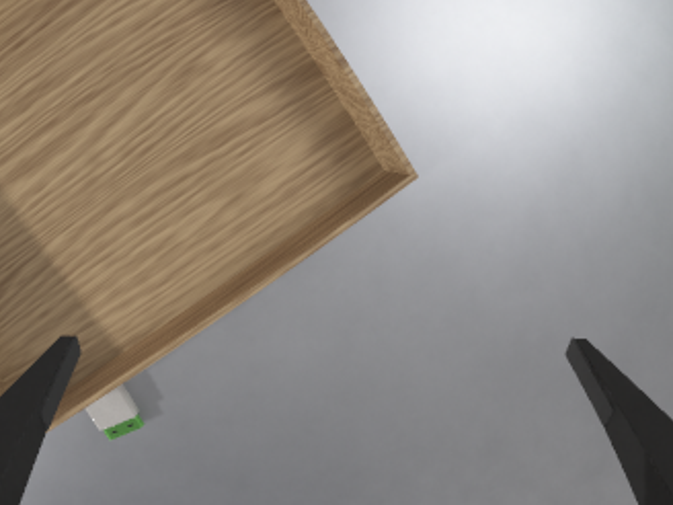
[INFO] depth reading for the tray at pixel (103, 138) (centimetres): 31.4
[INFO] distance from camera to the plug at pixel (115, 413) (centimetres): 34.5
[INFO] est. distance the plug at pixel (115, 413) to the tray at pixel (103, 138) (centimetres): 18.8
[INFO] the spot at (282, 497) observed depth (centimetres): 40.5
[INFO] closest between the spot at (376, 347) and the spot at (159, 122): spot at (159, 122)
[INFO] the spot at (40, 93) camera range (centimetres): 29.7
